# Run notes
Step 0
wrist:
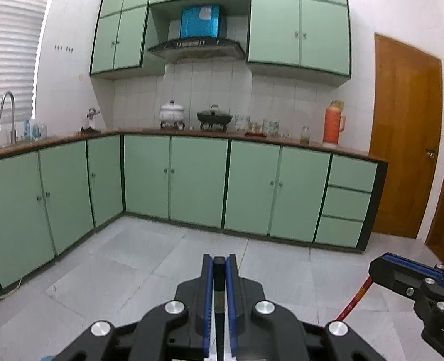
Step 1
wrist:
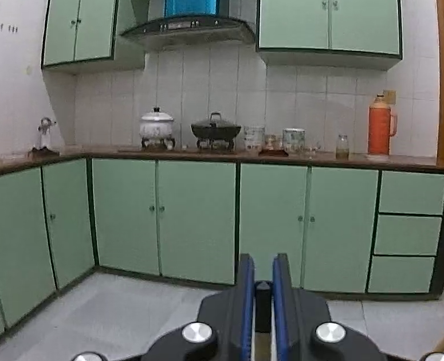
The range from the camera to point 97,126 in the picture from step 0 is 7.2 ft.
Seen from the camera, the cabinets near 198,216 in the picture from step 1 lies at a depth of 6.3 ft.
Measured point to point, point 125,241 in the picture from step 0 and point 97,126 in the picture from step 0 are 4.4 ft apart.
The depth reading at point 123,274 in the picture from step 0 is 4.1 ft.
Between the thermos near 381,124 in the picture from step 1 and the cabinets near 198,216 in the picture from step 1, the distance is 3.6 ft.
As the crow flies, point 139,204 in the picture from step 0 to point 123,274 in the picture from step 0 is 2.8 ft.
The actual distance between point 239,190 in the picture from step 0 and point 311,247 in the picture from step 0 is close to 2.4 ft.
